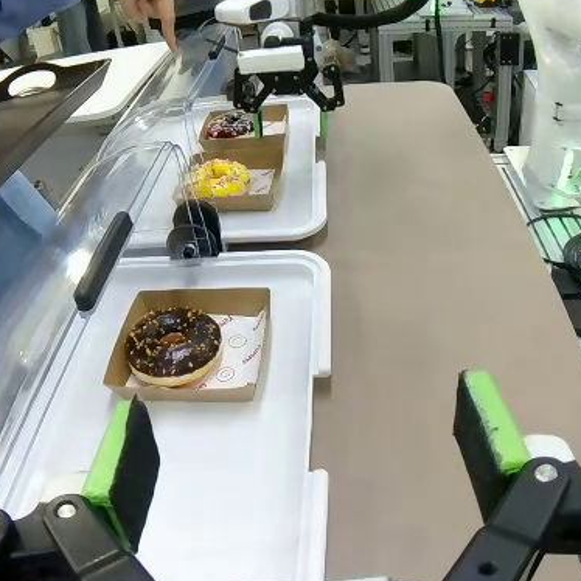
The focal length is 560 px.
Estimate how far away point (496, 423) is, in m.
0.108
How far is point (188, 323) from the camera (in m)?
0.542
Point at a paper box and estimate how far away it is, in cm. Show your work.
Position in the image: (241, 306)
Opposite edges: (115, 344), (267, 344)
Span in pixels = 267 - 115 = 152 px
True span ≈ 14.6 cm
Distance from the camera = focal length · true span / span in pixels = 560 · 14.6 / 152 = 53.8 cm
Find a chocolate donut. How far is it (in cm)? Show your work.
Position in the image: (176, 342)
Opposite edges: (126, 347), (219, 347)
Span in pixels = 219 - 126 = 93 px
True span ≈ 8.9 cm
Distance from the camera = focal length · true span / span in pixels = 560 · 8.9 / 93 = 53.6 cm
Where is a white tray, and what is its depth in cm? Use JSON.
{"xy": [238, 513], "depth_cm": 39.2}
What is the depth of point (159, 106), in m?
0.640
